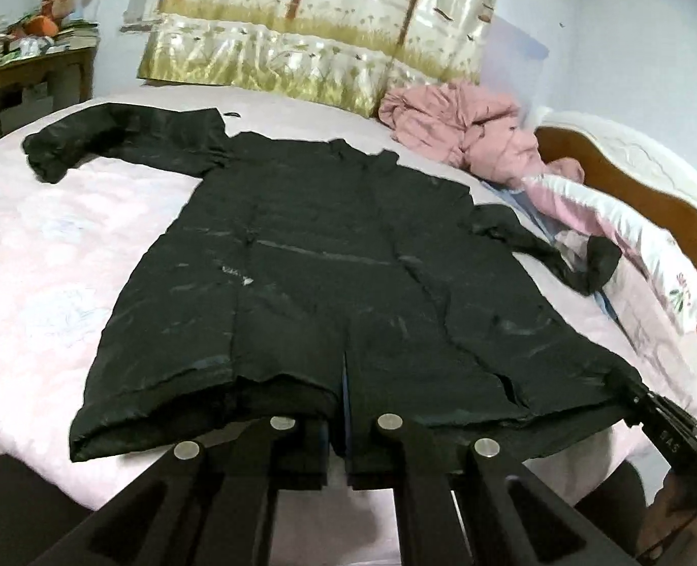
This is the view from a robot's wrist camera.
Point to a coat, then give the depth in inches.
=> <325, 282>, 11.2 in
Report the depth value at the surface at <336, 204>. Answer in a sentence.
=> By my estimate, the surface at <336, 204> is 17.3 in from the camera.
